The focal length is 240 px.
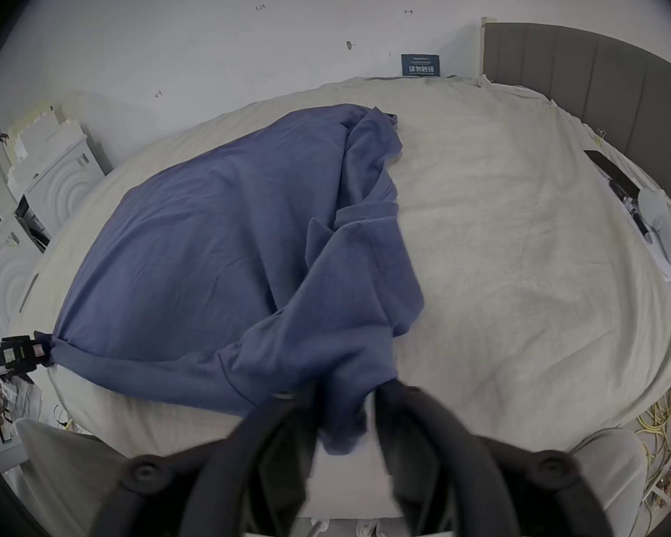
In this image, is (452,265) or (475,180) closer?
(452,265)

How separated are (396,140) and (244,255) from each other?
0.23 m

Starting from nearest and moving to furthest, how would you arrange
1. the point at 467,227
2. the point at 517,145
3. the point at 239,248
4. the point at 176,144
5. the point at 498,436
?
the point at 498,436, the point at 467,227, the point at 239,248, the point at 517,145, the point at 176,144

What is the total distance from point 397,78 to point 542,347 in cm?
100.7

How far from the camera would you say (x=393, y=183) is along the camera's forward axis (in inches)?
9.11

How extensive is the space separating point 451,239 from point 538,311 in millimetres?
93

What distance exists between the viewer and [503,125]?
12.35 inches

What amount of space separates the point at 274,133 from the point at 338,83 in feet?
2.36

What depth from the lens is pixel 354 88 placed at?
0.64m

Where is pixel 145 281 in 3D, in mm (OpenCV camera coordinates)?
(-220, 13, 221)

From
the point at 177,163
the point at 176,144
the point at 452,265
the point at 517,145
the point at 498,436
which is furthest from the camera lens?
the point at 176,144

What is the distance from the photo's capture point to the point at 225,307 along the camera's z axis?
0.19 metres

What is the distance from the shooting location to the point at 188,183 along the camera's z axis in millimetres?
356

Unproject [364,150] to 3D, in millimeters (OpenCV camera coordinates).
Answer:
(33, -138, 258)

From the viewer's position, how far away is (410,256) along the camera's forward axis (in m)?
0.18

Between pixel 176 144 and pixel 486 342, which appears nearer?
pixel 486 342

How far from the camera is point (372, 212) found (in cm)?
17.7

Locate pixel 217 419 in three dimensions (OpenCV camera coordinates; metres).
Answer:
(-0.094, 0.115, 0.148)

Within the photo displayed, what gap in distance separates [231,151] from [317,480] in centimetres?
48.3

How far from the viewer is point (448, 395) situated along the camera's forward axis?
0.12 meters

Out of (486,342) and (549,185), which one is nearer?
(486,342)

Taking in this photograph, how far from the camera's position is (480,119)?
337 mm

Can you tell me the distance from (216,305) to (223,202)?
0.15 meters
